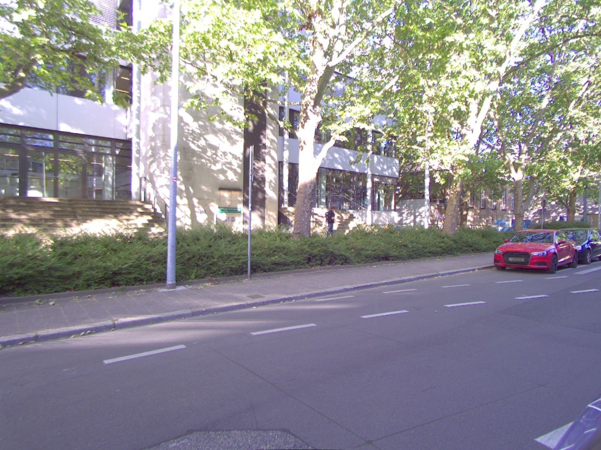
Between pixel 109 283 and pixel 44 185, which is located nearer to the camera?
pixel 109 283

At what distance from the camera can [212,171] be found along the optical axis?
17452mm

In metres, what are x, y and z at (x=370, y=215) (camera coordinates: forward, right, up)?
(26.26, 4.96, 0.67)

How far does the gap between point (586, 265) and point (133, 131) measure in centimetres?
1874

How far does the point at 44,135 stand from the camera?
21.3 metres

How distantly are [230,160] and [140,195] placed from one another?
442 centimetres

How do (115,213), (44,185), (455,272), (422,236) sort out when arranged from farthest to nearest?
(44,185)
(422,236)
(115,213)
(455,272)

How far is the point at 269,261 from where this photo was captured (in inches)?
392

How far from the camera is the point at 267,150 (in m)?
19.4

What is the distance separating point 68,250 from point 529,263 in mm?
12954

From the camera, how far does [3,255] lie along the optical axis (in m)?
6.97

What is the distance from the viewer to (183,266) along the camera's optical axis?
881 centimetres

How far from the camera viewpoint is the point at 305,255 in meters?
10.7

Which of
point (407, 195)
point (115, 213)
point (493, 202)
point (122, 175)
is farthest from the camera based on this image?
point (493, 202)

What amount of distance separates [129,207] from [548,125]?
31047mm

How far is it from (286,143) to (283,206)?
11.5 feet

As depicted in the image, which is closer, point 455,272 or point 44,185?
point 455,272

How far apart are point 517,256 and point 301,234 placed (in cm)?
718

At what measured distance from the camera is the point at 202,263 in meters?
8.95

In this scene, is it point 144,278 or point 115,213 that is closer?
point 144,278

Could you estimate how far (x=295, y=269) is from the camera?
10362mm

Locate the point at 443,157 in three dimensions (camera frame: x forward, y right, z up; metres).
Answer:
(14.70, 5.65, 2.58)

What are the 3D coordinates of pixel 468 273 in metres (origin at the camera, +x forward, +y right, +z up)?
(11.94, 5.38, -1.48)
